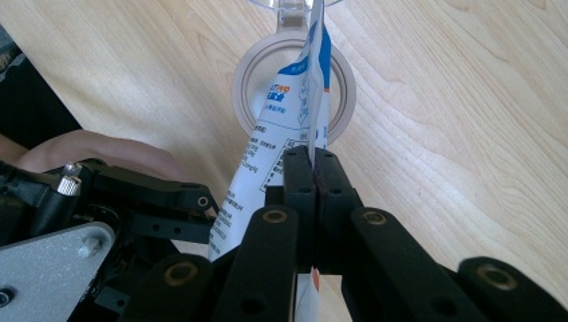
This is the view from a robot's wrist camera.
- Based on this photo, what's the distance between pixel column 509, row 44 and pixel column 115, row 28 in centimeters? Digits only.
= 38.0
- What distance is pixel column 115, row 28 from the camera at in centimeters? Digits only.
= 27.2
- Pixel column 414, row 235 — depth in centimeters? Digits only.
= 28.0
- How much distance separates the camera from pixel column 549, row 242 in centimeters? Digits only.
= 28.4
